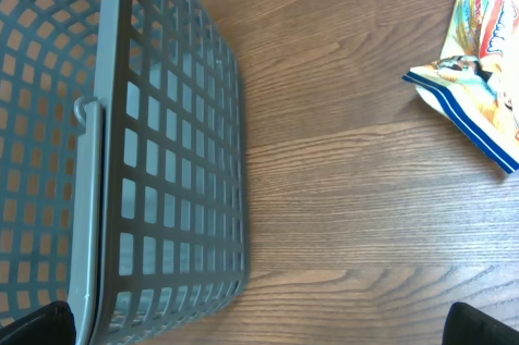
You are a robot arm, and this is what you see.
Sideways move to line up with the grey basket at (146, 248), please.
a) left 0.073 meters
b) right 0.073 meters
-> a) left 0.073 meters
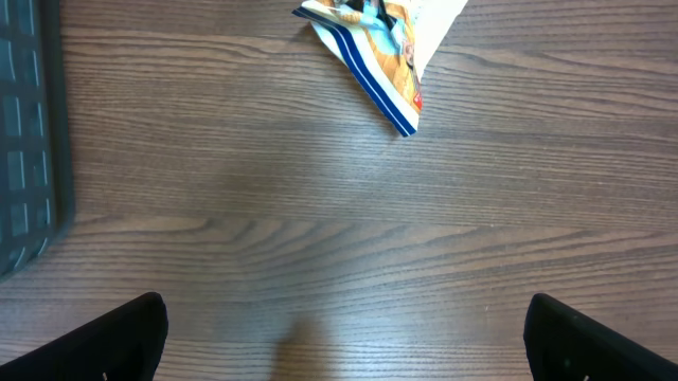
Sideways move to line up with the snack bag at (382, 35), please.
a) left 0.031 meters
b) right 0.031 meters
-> b) right 0.031 meters
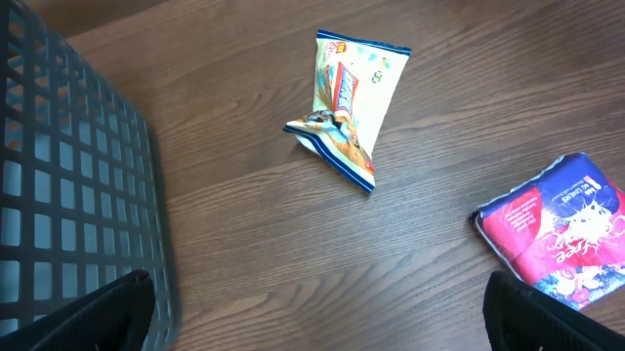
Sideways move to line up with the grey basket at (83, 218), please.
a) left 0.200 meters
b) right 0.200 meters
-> a) left 0.200 meters
